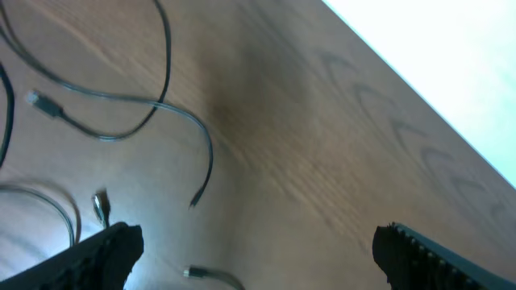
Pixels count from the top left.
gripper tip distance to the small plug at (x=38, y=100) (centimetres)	37
